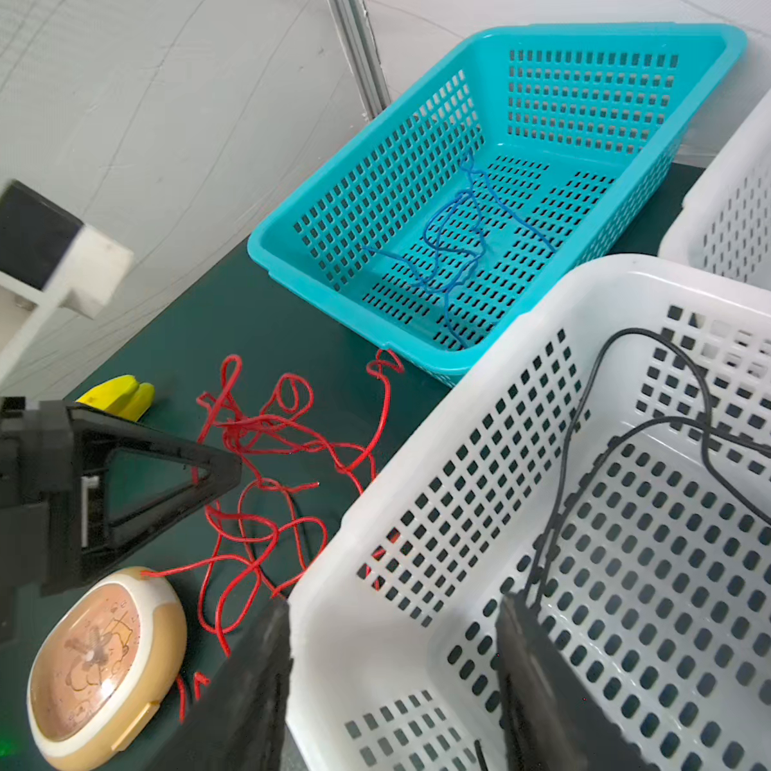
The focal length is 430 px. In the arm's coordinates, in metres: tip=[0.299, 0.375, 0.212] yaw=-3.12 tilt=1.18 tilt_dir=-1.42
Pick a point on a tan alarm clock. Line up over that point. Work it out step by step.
Tan alarm clock: at (107, 662)
Spot straight below the gripper: (494, 699)
Offset right in the image ~ -0.251 m
Offset up in the image ~ 0.025 m
Image right, in the arm's axes = (cos(yaw), sin(yaw)) = (cos(-3.12), sin(-3.12)) = (-1.000, -0.022)
Image up, in the arm's axes = (-sin(yaw), cos(yaw)) = (0.022, -1.000)
Move = offset right * image right + offset up * image up = -0.251 * (-1.000, -0.022) + 0.025 * (0.022, -1.000) = (0.252, -0.019) m
Goal = tip + move = (0.299, 0.375) + (0.252, -0.019) = (0.551, 0.356) m
Distance to move = sqrt(0.252**2 + (-0.019)**2) = 0.253 m
Lined up before moving (within 0.02 m)? 0.253 >= 0.02, so no
